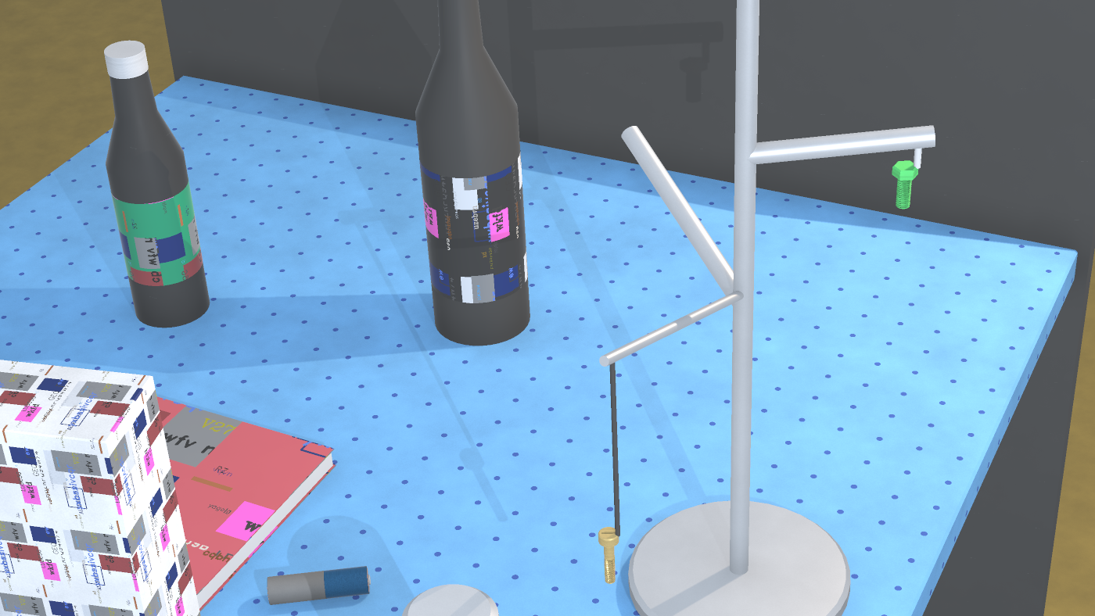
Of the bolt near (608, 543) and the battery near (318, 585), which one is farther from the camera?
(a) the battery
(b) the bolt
(a)
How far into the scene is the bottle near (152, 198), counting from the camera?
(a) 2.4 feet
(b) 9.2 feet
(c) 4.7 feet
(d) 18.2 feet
(c)
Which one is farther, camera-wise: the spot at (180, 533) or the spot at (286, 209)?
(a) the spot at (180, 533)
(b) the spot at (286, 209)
(b)
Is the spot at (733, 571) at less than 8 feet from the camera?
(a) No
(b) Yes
(b)
